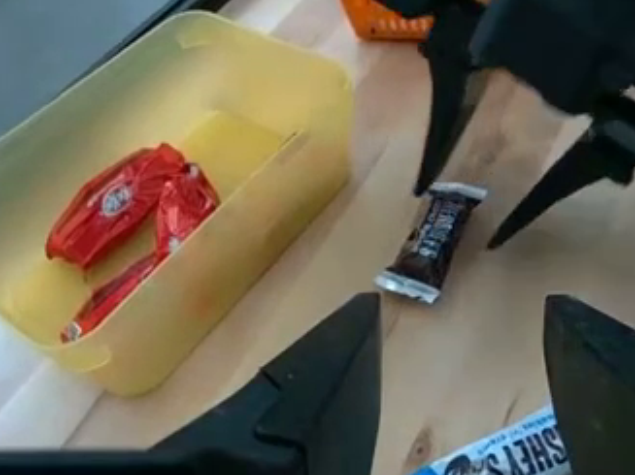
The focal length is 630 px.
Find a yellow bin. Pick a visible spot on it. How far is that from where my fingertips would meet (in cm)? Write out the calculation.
Where the fingertips would meet: pixel (465, 321), depth ~ 11.0 cm
Yellow bin: pixel (150, 225), depth ~ 33.5 cm
Ahead = object depth - fingertip depth = 33.5 - 11.0 = 22.5 cm
Right of the fingertips ~ -14.7 cm
Down from the fingertips ~ -1.1 cm
Distance = sqrt(ahead**2 + right**2 + down**2) = sqrt(22.5**2 + (-14.7)**2 + (-1.1)**2) = 26.9 cm
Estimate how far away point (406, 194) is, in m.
0.345
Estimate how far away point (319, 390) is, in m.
0.070
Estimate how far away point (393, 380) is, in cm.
27.8
